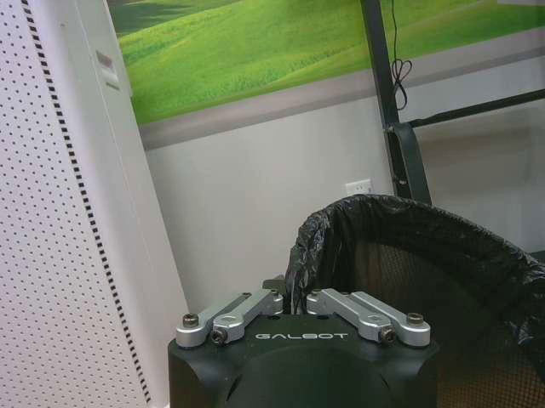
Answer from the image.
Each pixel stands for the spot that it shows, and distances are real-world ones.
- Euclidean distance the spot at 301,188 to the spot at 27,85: 76.4cm.
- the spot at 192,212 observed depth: 113.5cm.
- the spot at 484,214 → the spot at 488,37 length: 55.9cm.
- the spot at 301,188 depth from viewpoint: 111.4cm.
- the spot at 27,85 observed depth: 55.3cm.
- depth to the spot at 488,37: 102.5cm.
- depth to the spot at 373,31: 91.3cm.
